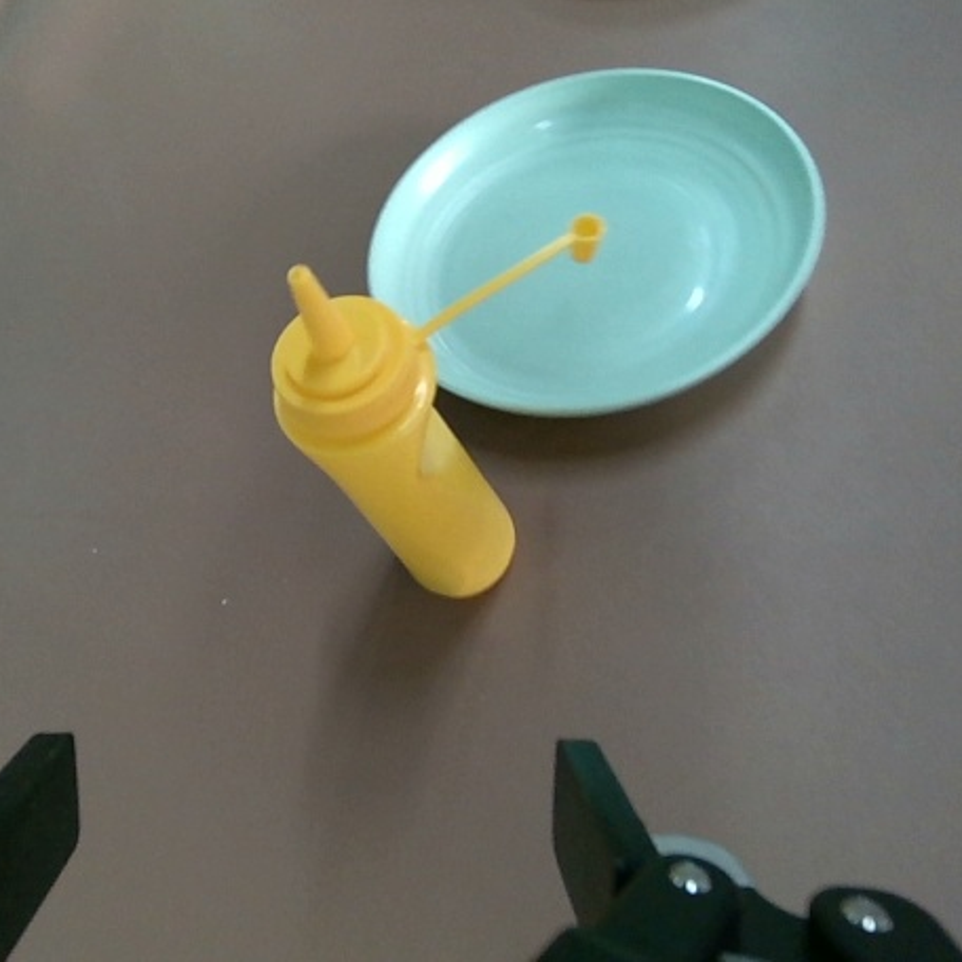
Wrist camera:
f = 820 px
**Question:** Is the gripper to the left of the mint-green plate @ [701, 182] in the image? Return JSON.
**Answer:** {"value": true}

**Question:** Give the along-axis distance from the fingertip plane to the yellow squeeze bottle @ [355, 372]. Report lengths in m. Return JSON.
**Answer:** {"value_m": 0.047}

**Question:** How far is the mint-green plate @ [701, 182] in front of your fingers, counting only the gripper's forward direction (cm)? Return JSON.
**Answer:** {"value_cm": 23.1}

